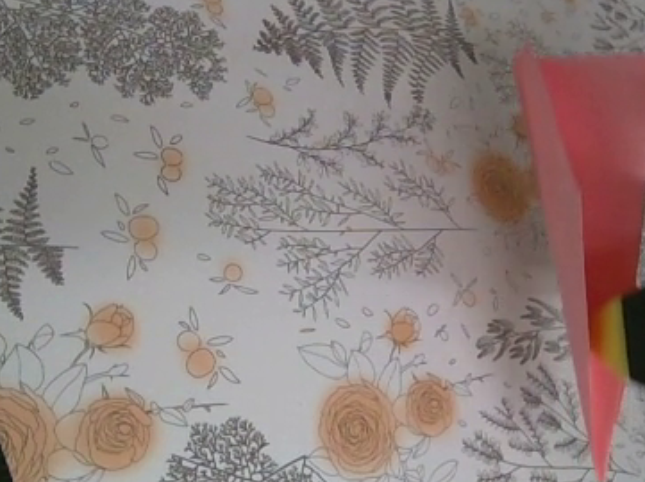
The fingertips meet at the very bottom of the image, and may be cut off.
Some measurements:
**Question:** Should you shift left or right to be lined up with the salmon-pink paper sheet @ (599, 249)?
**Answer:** Right

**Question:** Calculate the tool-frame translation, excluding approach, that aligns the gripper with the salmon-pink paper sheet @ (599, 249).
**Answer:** 118mm right / 81mm down

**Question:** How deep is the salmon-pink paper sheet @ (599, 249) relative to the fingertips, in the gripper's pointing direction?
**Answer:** Roughly 206mm

